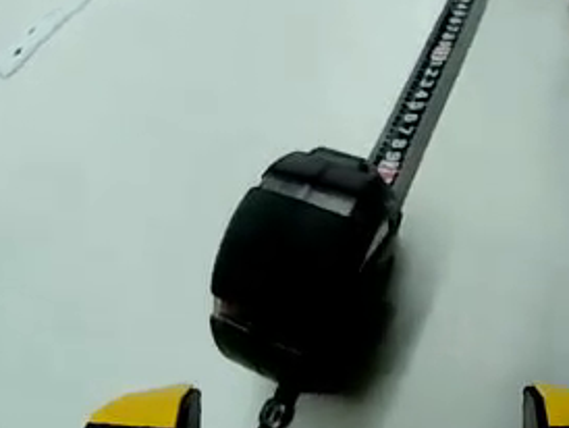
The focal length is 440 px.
Query: Work out which of the case @ (306,266) and the spot at (464,61) is closer to the camera. Answer in a sentence.
Result: When the case @ (306,266) and the spot at (464,61) are compared by distance to the camera, the closer is the case @ (306,266).
Query: Assess if the spot at (412,202) is at a larger distance from the camera than the spot at (219,121).
Result: no
Query: Guess how far the spot at (426,136) is from the lens. Answer in a sentence.
Result: Relative to the camera, the spot at (426,136) sits at a depth of 24.0 cm.
